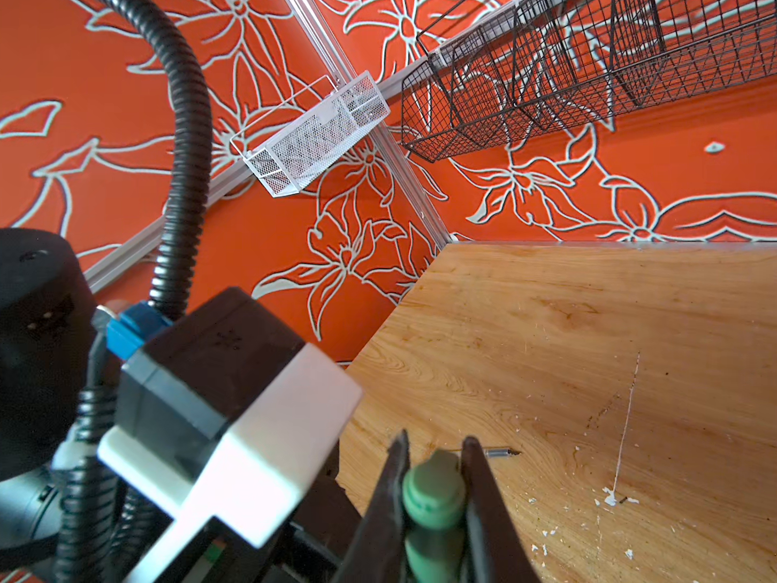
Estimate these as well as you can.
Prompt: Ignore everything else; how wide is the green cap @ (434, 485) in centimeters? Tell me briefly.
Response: The green cap @ (434, 485): about 1.2 centimetres.

